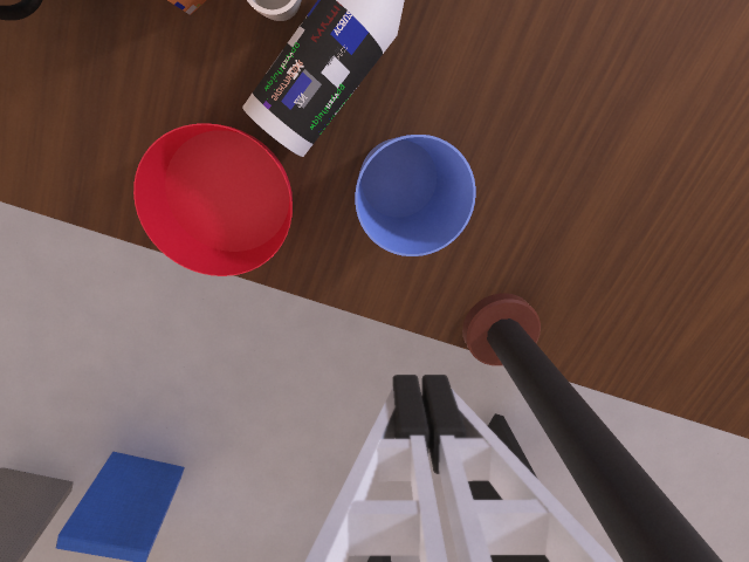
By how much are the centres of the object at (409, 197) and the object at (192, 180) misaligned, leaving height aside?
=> 17.6 cm
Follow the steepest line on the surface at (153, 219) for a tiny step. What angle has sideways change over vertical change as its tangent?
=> 6 deg
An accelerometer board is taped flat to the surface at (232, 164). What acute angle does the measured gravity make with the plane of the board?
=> 90 deg
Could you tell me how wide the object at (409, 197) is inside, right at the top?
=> 9.6 cm
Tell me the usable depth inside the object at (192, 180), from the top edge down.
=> 5.3 cm
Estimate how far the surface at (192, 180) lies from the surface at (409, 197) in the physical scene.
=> 22.0 cm
